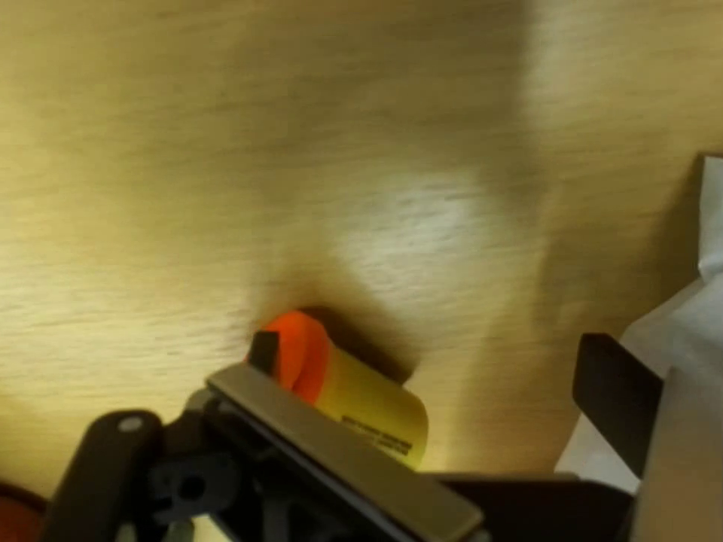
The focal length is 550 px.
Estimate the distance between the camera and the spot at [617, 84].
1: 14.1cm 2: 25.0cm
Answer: 1
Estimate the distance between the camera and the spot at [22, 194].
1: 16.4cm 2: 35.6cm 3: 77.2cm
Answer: 1
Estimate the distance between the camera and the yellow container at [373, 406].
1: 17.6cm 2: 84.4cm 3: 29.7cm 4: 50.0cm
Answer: 1
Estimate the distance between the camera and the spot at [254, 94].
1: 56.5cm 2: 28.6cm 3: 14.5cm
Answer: 3
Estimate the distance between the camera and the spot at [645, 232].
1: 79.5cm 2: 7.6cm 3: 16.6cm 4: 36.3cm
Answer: 3
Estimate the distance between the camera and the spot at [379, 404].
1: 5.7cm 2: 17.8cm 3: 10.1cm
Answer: 2
